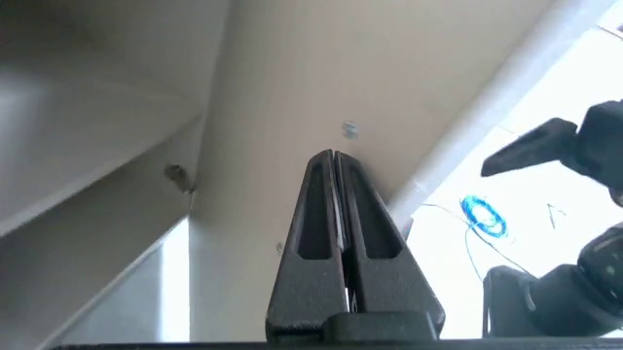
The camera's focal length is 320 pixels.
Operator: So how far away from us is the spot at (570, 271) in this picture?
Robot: Approx. 0.442 metres
